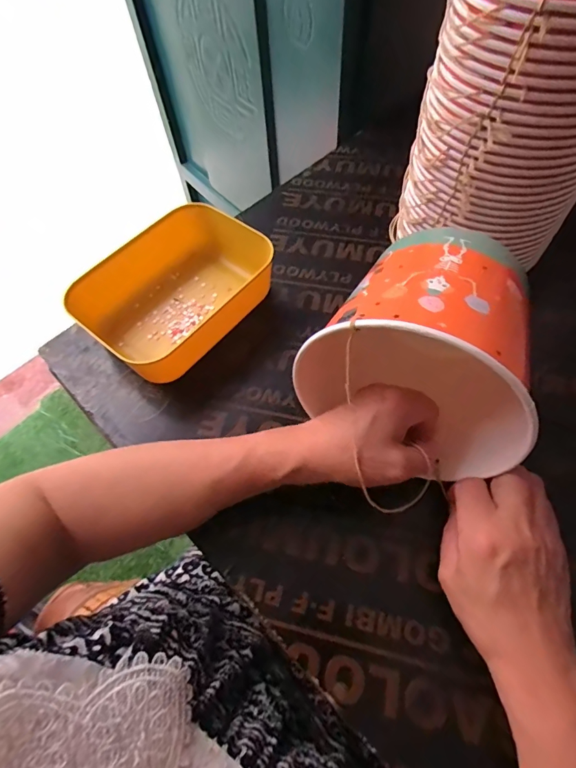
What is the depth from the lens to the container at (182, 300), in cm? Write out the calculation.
Opposite edges: (106, 349), (243, 222)
Actual size parallel to the image plane ≈ 19.7 cm
Apparent size = sqrt((243 - 106)^2 + (349 - 222)^2) = 187 px
Focal length ≈ 400 px
Depth = focal length * actual size / apparent size = 400 * 19.7 / 187 = 42.1 cm
